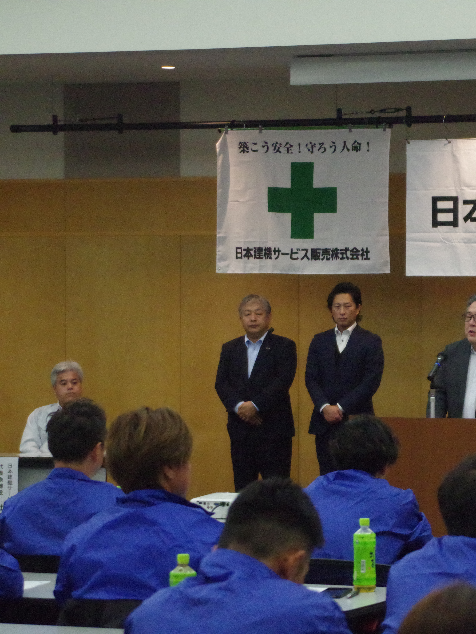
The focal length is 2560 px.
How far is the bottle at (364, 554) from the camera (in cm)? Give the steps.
Edge pixels: (364, 517), (364, 592)
Physical span: about 23.3 cm
Span in pixels = 592 - 517 = 75 px
Distance = focal length * physical span / span in pixels = 2560 * 23.3 / 75 = 795.3 cm
